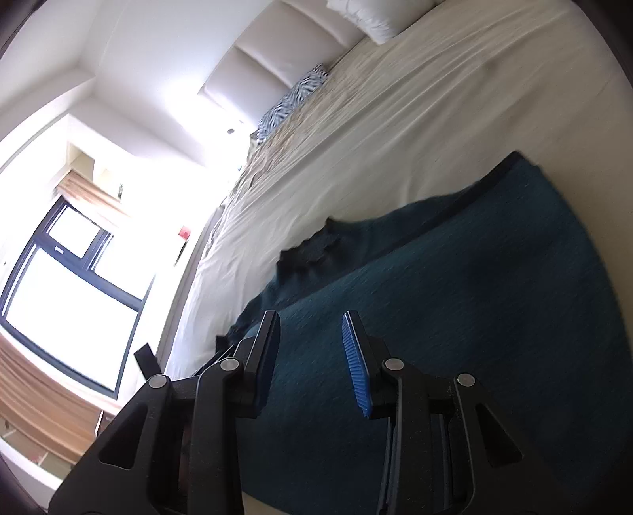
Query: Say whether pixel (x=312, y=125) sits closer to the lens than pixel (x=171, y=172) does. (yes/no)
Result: Yes.
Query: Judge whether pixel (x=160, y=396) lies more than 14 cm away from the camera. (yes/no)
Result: No.
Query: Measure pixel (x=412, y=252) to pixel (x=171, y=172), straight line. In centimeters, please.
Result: 227.1
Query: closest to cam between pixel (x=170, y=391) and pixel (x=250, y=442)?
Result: pixel (x=170, y=391)
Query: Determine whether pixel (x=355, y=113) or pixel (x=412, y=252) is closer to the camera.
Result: pixel (x=412, y=252)
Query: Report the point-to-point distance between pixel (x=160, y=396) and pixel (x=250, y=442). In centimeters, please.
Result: 20.0
